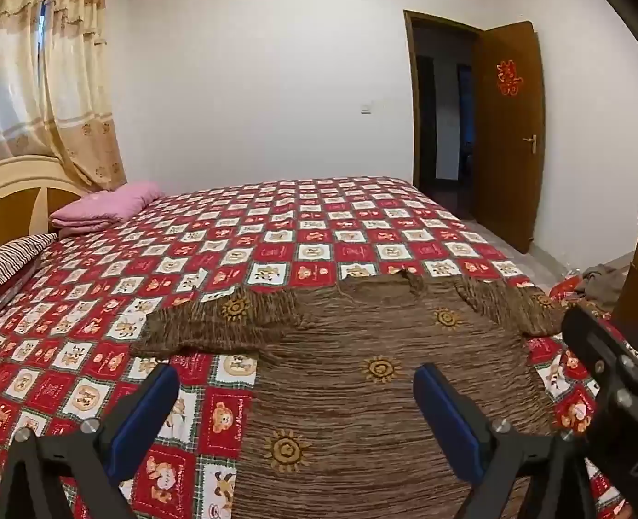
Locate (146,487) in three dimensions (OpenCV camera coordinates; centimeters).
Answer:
(-18.1, 24.3, 18.3)

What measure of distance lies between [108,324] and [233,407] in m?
0.348

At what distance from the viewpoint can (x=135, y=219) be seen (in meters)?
1.091

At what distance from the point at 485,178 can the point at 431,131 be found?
165.4cm

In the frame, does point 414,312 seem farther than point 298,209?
No

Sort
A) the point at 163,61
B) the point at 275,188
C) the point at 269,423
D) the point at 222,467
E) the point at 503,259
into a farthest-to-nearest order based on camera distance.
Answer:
1. the point at 163,61
2. the point at 275,188
3. the point at 503,259
4. the point at 269,423
5. the point at 222,467

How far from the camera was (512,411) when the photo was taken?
25.4 cm

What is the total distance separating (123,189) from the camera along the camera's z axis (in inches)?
49.56

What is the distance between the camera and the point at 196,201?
1.267 m

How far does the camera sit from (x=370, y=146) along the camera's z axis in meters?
2.249

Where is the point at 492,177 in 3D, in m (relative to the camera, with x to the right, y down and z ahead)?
(1.682, -0.817, 2.261)

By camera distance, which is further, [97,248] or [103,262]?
[97,248]

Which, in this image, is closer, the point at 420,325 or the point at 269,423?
the point at 269,423

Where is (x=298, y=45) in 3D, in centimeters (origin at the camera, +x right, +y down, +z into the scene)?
(-11.6, -175.6, 180.7)

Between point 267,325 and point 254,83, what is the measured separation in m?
2.166

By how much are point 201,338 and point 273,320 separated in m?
0.118

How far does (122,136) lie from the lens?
5.563 feet

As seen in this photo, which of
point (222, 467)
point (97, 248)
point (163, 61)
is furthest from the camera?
point (163, 61)

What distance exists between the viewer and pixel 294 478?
0.217m

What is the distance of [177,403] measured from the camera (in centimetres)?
29.0

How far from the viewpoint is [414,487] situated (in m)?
0.200

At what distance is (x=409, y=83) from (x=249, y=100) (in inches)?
53.47

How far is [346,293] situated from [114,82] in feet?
7.956
